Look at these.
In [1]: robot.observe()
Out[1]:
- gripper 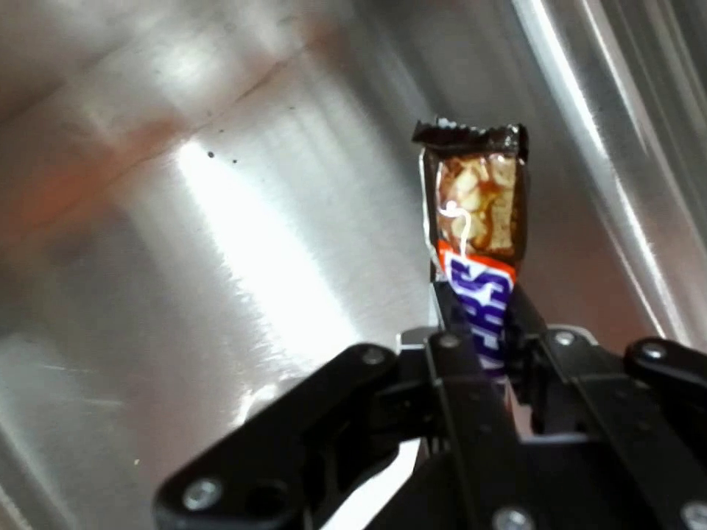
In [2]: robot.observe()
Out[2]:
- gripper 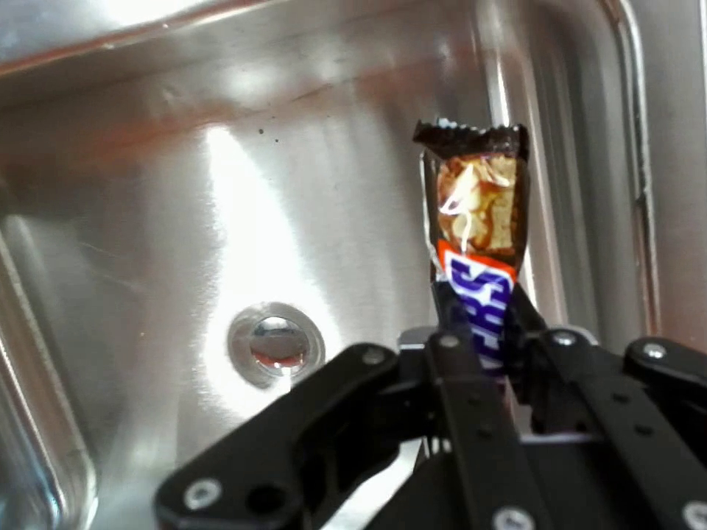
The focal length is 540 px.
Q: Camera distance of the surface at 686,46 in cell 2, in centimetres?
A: 16.8
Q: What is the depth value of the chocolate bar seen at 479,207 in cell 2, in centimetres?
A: 14.7
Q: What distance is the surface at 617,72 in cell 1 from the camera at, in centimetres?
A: 17.3
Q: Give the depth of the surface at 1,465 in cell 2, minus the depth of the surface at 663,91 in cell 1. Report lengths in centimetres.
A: 21.8
